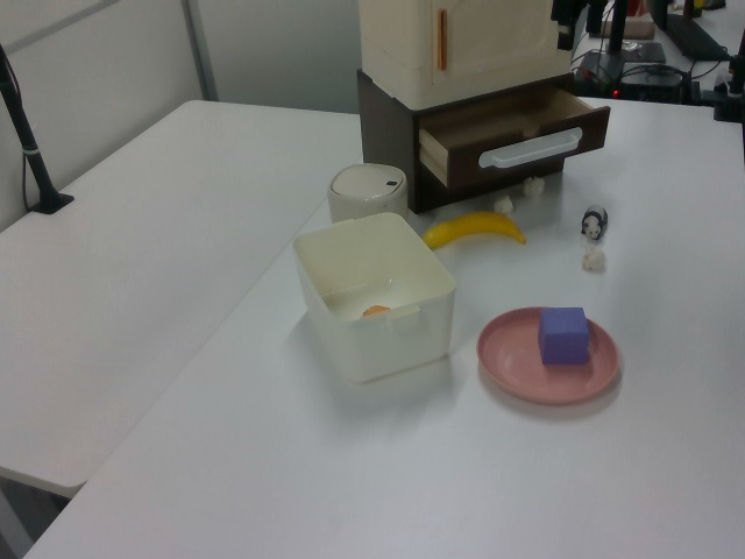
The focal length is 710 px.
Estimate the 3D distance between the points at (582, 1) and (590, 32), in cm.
10.6
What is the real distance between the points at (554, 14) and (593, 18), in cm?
12.2
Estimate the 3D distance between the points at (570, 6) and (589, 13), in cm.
12.0
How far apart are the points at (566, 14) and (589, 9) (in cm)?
12.1
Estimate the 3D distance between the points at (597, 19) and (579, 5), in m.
0.095
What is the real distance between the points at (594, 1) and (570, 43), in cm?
10.1
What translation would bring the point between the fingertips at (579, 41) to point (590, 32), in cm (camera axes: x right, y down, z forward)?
2.5, -2.3, 2.7
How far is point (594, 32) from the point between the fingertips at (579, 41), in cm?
4.4
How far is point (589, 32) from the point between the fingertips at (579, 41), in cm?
4.4
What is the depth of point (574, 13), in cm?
98.7
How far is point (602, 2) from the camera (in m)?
1.045
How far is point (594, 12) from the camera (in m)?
1.063
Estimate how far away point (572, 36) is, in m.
1.006
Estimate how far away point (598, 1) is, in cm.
105.3
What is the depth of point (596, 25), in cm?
107.0
